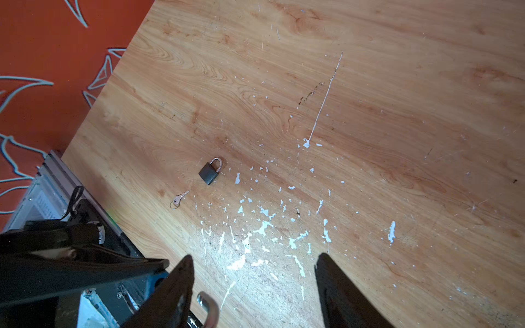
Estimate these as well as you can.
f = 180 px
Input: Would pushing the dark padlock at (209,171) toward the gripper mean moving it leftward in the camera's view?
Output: no
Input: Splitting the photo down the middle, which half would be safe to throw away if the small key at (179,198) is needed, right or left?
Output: right
